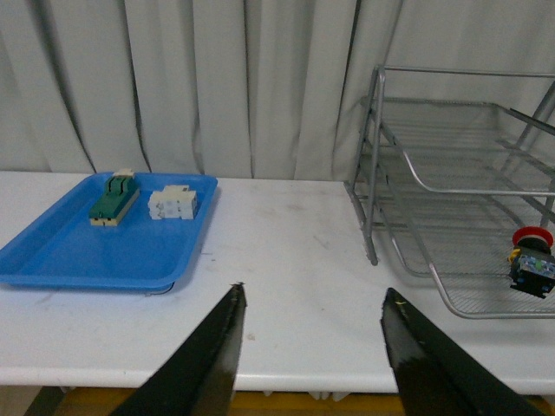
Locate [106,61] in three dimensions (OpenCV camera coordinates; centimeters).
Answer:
(-30.8, -27.2, 61.7)

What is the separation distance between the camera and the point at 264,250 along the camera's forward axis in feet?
1.798

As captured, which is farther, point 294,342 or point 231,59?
point 231,59

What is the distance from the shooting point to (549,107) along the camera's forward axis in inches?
23.59

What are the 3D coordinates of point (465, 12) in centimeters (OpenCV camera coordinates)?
(30.6, -32.7, 55.8)

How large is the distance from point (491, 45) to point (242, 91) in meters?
0.442

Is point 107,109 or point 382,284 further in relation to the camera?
point 107,109

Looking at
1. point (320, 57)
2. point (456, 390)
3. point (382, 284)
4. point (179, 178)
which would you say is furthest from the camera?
point (179, 178)

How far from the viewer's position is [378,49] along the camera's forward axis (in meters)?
0.594

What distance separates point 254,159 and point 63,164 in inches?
16.04

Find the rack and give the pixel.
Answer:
[451,173]

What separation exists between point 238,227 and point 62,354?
12.12 inches

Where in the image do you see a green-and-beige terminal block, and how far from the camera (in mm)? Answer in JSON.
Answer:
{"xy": [114, 198], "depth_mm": 618}

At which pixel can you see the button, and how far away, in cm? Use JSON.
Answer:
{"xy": [531, 261], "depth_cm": 35.3}

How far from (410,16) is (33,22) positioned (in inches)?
24.80

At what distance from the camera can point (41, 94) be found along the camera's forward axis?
0.641 meters

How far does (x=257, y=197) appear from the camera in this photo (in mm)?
693

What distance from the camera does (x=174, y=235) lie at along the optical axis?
1.873 ft

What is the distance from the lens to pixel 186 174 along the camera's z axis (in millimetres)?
709

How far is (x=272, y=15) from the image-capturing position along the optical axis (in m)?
0.562
